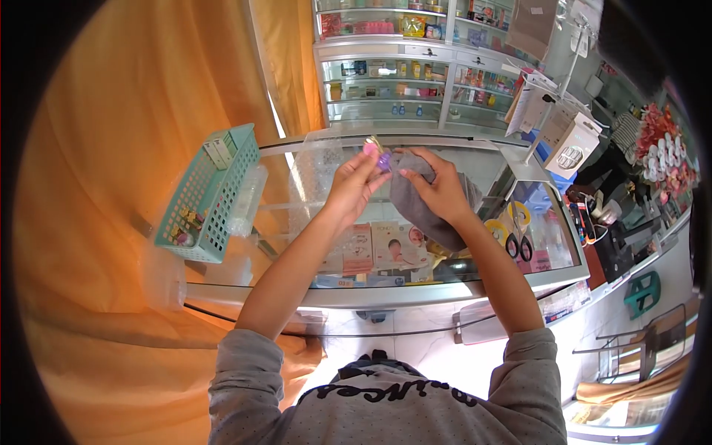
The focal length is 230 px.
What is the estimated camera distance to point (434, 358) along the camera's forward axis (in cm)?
112.7

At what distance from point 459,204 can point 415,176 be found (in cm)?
7.3

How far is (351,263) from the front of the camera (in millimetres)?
537

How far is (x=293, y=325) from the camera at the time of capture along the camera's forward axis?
3.549ft

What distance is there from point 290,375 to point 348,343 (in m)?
0.486

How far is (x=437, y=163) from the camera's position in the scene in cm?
28.1

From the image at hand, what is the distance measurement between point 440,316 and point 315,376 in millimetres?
779

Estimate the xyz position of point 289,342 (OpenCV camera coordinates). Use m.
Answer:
(-0.352, 0.505, 1.009)

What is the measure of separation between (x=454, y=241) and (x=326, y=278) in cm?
22.1

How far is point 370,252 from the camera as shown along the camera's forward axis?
54.9 centimetres

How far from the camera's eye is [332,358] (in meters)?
1.180

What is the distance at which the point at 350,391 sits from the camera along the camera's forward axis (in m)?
0.242

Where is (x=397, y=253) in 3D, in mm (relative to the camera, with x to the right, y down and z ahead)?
(90, 30, 546)

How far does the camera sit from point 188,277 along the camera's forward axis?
53.0 cm

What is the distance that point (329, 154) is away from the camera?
448mm

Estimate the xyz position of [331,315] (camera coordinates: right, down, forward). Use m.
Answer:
(-0.176, 0.452, 1.317)

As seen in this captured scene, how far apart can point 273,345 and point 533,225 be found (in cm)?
70.5

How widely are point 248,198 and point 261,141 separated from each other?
0.383 m
